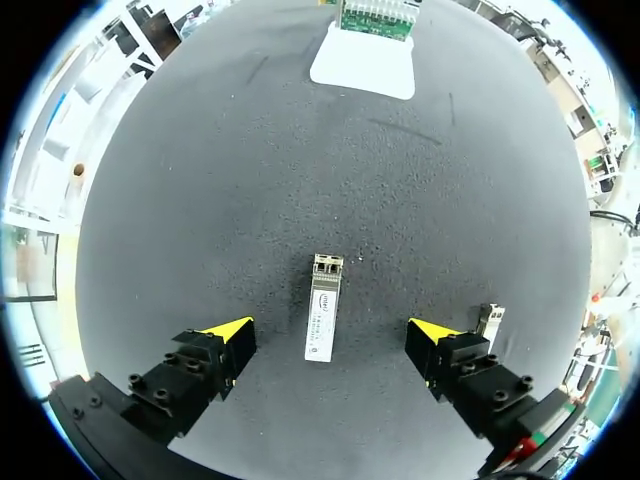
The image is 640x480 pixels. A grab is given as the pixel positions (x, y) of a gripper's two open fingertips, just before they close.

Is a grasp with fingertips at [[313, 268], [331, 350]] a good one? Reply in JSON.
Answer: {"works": false, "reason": "too_narrow"}

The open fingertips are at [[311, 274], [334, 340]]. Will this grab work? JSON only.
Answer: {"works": false, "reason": "too_narrow"}

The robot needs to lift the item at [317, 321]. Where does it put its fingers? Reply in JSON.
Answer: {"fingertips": [[288, 307], [357, 314]]}

